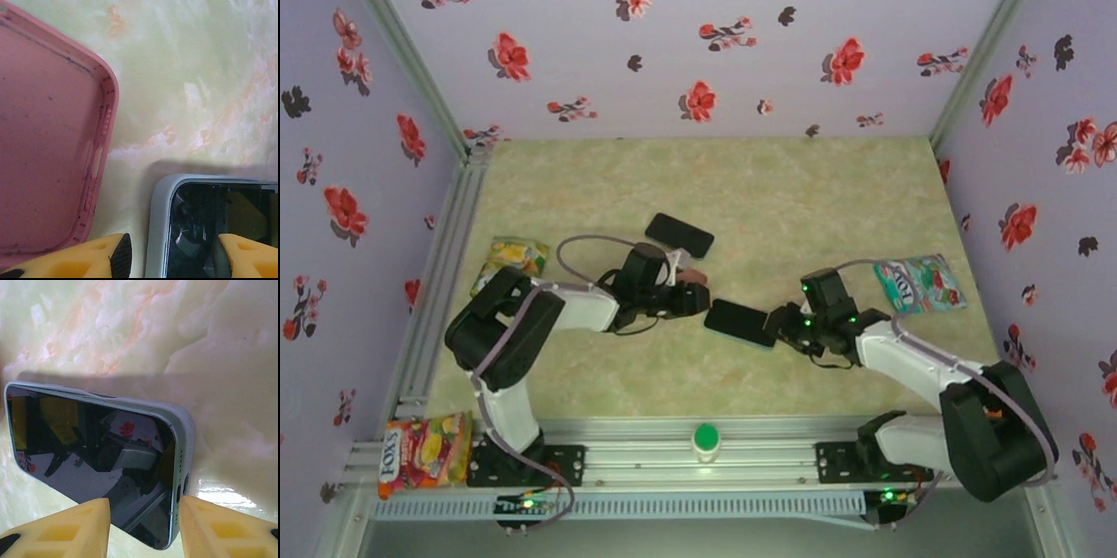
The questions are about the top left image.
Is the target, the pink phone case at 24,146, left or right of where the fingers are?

From what I can see, left.

